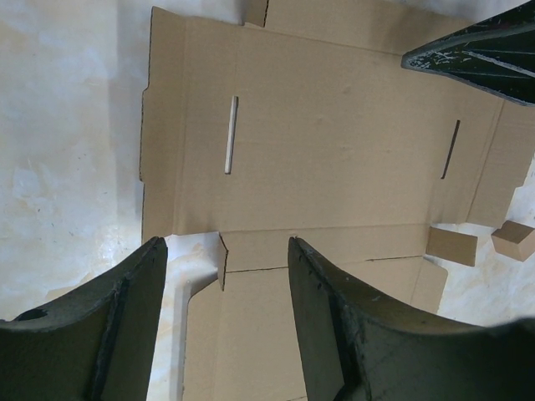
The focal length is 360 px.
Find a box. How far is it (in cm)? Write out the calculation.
Location: (514, 238)
Opposite edges: (510, 257), (520, 224)
Size in pixels = √((520 − 510)² + (257 − 224)²) = 34 px
Real size ≈ 3.3 cm
Distance = focal length × real size ÷ size in pixels = 360 × 3.3 ÷ 34 = 34.9 cm
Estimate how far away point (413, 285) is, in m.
0.329
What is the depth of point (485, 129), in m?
0.303
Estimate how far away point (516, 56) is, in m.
0.194
